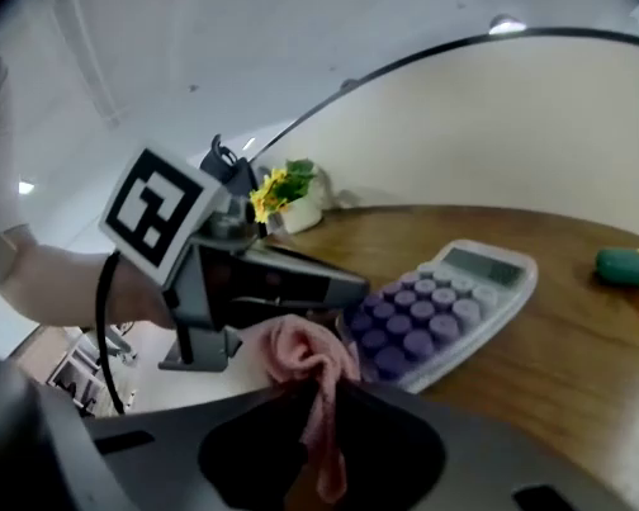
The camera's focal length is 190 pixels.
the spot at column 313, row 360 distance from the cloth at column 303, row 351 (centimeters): 0.8
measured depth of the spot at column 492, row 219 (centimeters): 22.4
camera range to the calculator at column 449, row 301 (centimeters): 10.7
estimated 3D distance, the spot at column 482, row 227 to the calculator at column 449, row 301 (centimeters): 19.5
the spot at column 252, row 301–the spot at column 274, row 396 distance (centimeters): 6.8
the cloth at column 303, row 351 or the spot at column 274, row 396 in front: spot at column 274, row 396
